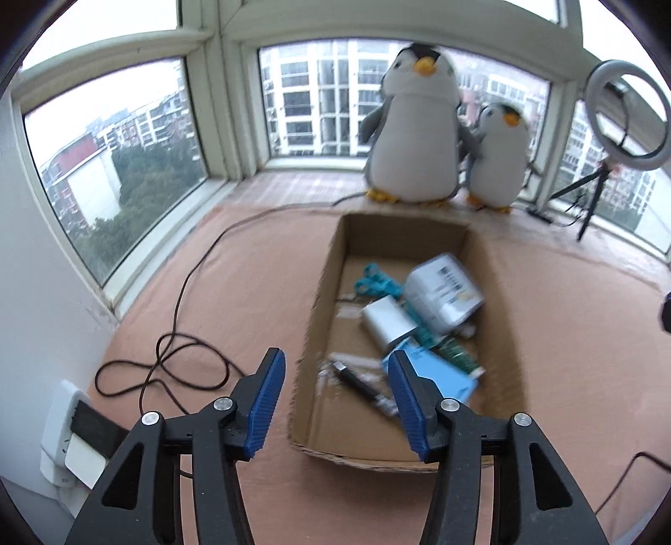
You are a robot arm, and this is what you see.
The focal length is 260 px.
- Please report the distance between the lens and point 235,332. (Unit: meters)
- roughly 0.266 m
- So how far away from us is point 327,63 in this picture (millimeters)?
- roughly 388 mm
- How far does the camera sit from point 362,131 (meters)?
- roughly 0.402 m
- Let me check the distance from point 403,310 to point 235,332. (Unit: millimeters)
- roughly 181 mm
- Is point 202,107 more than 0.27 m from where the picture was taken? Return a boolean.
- true
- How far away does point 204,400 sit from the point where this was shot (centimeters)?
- roughly 21.1 cm
